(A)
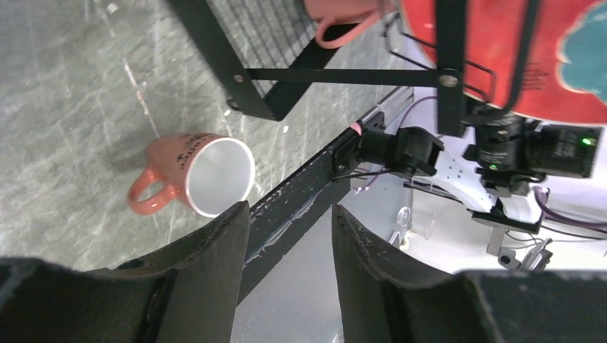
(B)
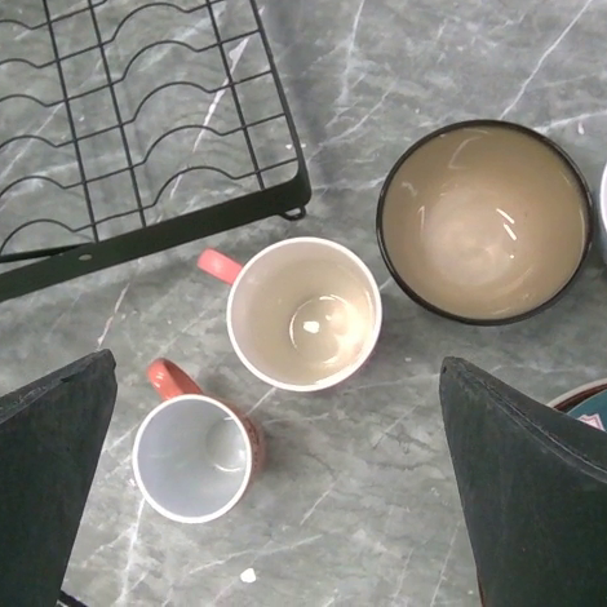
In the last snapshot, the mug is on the left.
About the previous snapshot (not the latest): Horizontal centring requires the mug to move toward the right.
